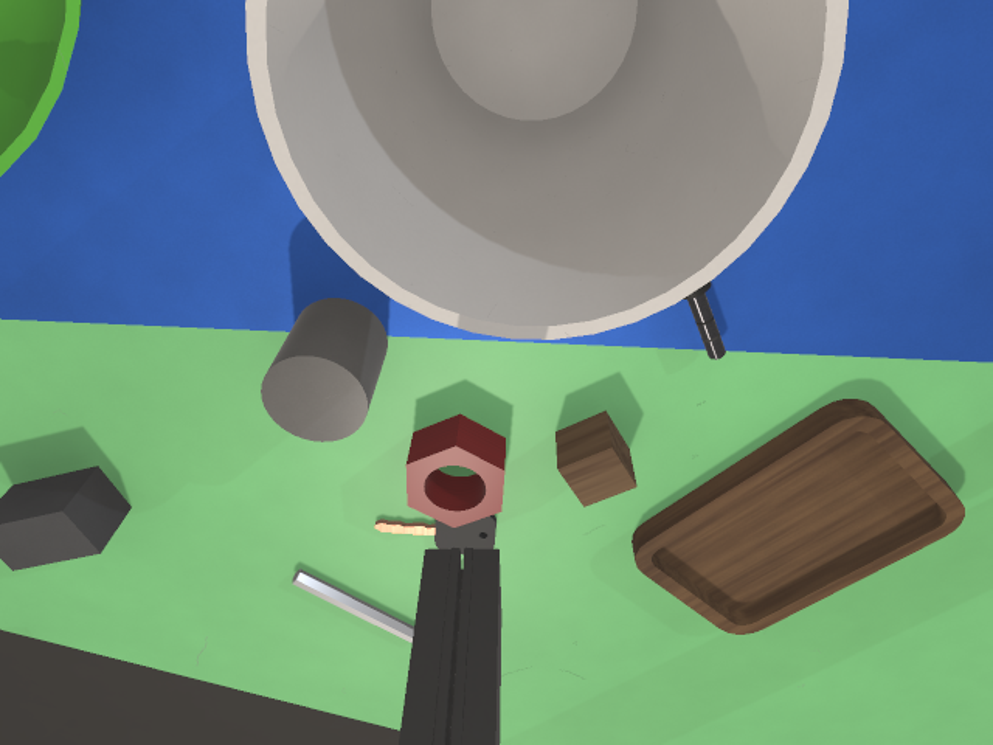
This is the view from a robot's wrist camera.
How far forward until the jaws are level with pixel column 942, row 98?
13.1 centimetres
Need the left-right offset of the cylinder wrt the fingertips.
left by 5.0 centimetres
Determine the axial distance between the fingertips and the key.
12.9 centimetres
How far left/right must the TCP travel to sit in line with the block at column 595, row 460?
right by 4.1 centimetres
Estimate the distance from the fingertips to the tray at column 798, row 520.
22.0 centimetres
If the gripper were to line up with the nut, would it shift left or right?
left
